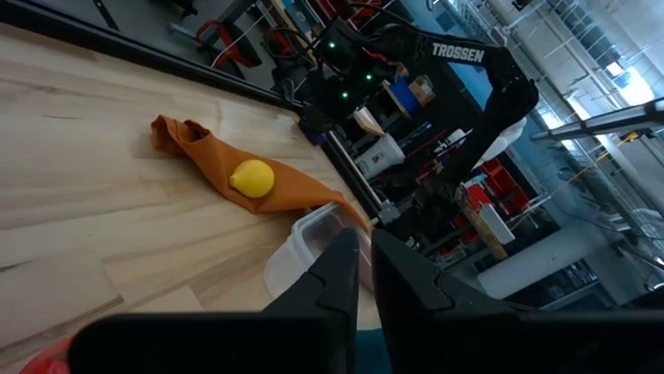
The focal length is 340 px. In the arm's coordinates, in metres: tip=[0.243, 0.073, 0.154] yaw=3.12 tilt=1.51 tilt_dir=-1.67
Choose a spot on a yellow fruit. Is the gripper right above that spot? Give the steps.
Yellow fruit: at (252, 178)
Spot straight below the gripper: below the image
Gap right in the image ~ 0.004 m
Gap up in the image ~ 0.254 m
Image right, in the arm's axes = (cos(yaw), sin(yaw)) = (cos(3.12), sin(3.12)) = (-1.000, 0.022)
Image up, in the arm's axes = (-sin(yaw), cos(yaw)) = (-0.022, -1.000)
Move = gap right * image right + gap up * image up = 0.004 * (-1.000, 0.022) + 0.254 * (-0.022, -1.000) = (-0.010, -0.254) m
Target = tip + move = (0.243, 0.073) + (-0.010, -0.254) = (0.233, -0.181) m
Distance to move = sqrt((-0.010)**2 + (-0.254)**2) = 0.254 m
Lined up (within 0.02 m)? 0.254 >= 0.02, so no
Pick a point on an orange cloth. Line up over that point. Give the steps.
Orange cloth: at (183, 139)
Spot straight below the gripper: below the image
Gap right in the image ~ -0.073 m
Gap up in the image ~ 0.213 m
Image right, in the arm's axes = (cos(yaw), sin(yaw)) = (cos(3.12), sin(3.12)) = (-1.000, 0.022)
Image up, in the arm's axes = (-sin(yaw), cos(yaw)) = (-0.022, -1.000)
Move = gap right * image right + gap up * image up = -0.073 * (-1.000, 0.022) + 0.213 * (-0.022, -1.000) = (0.068, -0.215) m
Target = tip + move = (0.243, 0.073) + (0.068, -0.215) = (0.311, -0.142) m
Distance to move = sqrt(0.068**2 + (-0.215)**2) = 0.225 m
Lined up before the move (within 0.02 m)? 0.225 >= 0.02, so no
